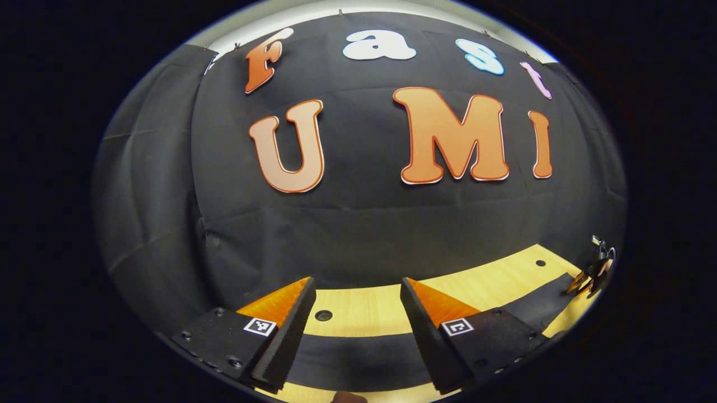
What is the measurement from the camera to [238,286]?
0.552 meters

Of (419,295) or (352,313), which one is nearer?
(419,295)

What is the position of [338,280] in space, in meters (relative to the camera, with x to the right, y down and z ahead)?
(-0.065, 0.299, 0.574)

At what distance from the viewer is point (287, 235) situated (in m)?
0.545

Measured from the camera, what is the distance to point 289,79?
0.413 metres

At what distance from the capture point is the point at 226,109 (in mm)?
440

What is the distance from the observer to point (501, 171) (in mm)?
410

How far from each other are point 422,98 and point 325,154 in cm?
32.6

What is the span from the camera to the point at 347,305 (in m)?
0.480

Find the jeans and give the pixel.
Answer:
(358, 359)

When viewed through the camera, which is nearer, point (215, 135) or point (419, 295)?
point (419, 295)

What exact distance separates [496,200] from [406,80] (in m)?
0.491

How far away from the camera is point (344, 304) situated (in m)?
0.483

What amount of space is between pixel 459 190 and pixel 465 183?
2.9cm

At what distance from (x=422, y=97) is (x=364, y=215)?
418 mm

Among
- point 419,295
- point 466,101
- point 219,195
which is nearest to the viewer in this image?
point 419,295

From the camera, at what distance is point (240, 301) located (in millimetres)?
529

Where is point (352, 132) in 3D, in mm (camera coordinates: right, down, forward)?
(-13, -222, 443)
